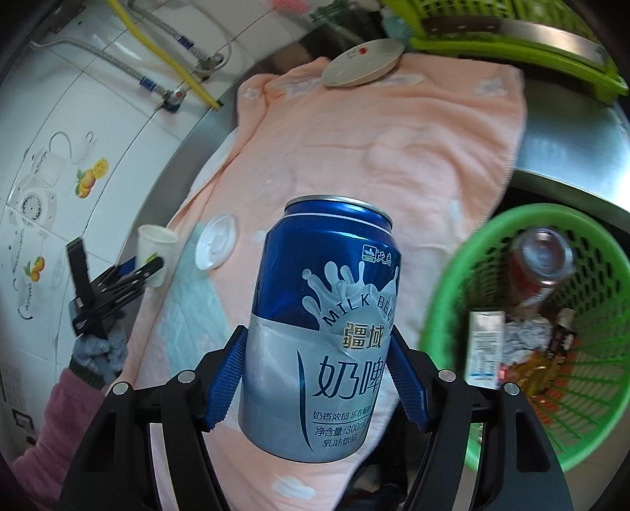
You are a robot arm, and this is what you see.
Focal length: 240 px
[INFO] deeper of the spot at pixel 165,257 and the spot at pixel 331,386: the spot at pixel 165,257
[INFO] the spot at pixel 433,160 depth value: 208 millimetres
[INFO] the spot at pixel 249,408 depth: 92 millimetres
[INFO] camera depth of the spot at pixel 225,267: 336 millimetres
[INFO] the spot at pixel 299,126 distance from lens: 377 millimetres
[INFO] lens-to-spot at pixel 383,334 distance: 94 millimetres
